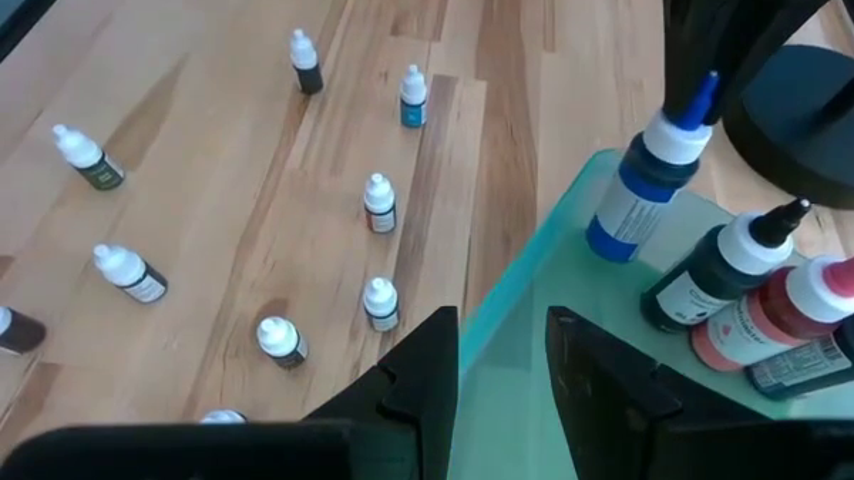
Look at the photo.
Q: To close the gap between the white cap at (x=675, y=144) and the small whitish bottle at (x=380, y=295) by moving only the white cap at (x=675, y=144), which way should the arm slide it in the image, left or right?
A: left
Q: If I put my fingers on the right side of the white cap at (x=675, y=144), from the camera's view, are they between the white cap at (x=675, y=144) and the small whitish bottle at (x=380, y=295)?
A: no
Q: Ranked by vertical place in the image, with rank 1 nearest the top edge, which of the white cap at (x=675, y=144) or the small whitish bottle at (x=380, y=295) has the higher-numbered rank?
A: the small whitish bottle
